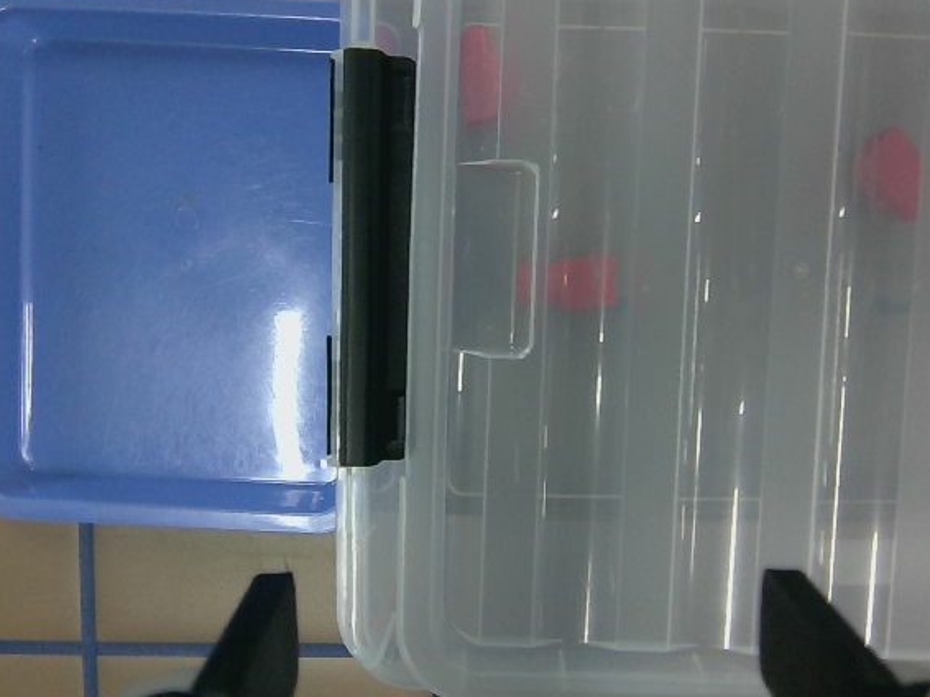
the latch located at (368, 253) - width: 0.031 m
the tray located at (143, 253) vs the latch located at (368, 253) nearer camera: the latch
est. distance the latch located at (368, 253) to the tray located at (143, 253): 0.242 m
